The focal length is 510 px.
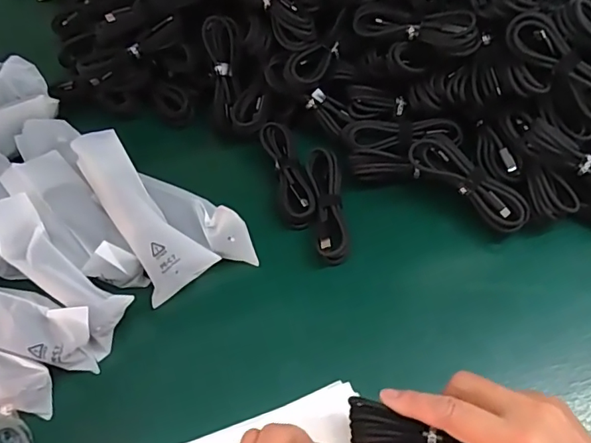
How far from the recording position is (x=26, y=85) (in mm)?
520

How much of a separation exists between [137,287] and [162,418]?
0.106 m

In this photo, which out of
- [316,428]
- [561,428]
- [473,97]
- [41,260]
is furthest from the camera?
[473,97]

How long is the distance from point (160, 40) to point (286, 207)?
8.41 inches

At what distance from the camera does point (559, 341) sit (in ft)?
1.256

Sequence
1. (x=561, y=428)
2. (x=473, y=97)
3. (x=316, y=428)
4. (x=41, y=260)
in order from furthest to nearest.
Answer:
(x=473, y=97), (x=41, y=260), (x=316, y=428), (x=561, y=428)

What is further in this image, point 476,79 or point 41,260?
point 476,79

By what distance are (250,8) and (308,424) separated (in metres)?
0.374

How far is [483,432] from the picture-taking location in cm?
27.8

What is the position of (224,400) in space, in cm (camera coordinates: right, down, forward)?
(-5.8, 14.7, 41.2)

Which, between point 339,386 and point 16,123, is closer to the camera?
point 339,386

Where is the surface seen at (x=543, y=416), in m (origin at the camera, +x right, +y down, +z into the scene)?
(0.135, 0.107, 0.277)

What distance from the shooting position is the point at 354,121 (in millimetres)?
476

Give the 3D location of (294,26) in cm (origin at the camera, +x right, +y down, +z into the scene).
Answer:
(-0.1, -17.3, 45.0)

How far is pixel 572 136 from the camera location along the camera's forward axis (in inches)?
16.80

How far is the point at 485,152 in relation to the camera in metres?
0.445

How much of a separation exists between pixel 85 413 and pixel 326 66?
13.82 inches

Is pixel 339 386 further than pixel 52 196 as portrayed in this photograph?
No

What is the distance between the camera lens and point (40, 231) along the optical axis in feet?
1.340

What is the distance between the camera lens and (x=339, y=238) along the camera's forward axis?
424 mm

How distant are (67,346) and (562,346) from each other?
367mm

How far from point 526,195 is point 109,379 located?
372mm

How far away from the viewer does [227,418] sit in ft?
1.334
